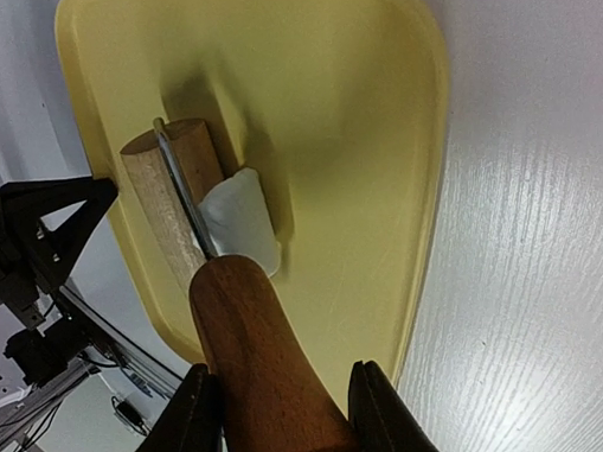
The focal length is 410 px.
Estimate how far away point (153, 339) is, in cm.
40.8
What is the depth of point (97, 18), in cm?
18.9
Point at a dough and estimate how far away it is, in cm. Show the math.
Pixel: (241, 222)
Edge pixels: (209, 236), (269, 218)
Apparent size = √((269 − 209)² + (236 − 218)²) = 63 px
Real size ≈ 2.6 cm
Distance from the camera = focal length × real size ÷ apparent size = 410 × 2.6 ÷ 63 = 16.9 cm
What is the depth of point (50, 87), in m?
0.26
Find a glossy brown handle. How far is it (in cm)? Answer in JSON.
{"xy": [261, 338], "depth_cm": 9.2}
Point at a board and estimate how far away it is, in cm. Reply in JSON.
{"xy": [338, 101], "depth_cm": 13.5}
